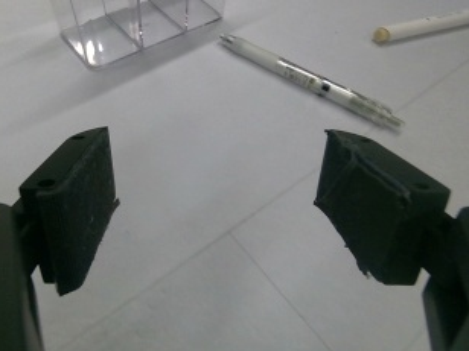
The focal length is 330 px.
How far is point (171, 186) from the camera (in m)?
0.190
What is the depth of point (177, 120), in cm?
21.7
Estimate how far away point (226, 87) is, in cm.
23.6
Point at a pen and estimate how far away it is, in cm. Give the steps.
Position in the image: (309, 78)
Edges: (221, 36), (401, 124)
Size in pixels = √((401 - 221)² + (124 - 36)²) = 200 px
Real size ≈ 14.4 cm
Distance from the camera = focal length · real size / size in pixels = 330 · 14.4 / 200 = 23.8 cm
